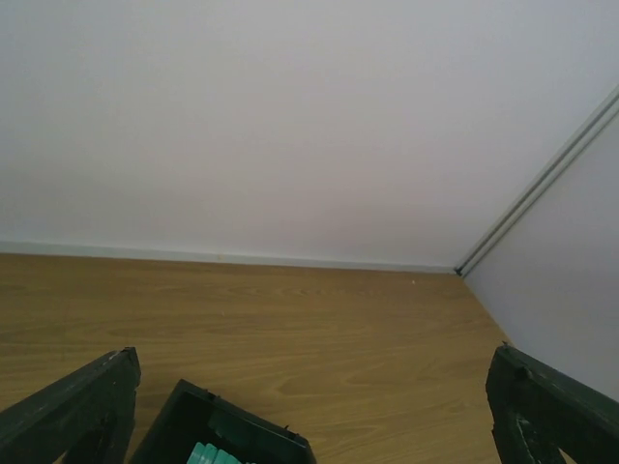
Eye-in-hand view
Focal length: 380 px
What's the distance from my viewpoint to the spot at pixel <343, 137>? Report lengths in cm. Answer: Roughly 55.5 centimeters
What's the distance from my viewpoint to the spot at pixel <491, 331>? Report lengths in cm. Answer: Roughly 80.2 centimeters
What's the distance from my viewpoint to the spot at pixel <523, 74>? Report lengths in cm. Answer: Roughly 59.6 centimeters
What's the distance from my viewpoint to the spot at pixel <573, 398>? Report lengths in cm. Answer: Roughly 6.5 centimeters
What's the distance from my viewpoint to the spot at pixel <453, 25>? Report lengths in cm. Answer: Roughly 49.3 centimeters
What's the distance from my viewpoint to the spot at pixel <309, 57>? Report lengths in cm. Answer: Roughly 45.4 centimeters
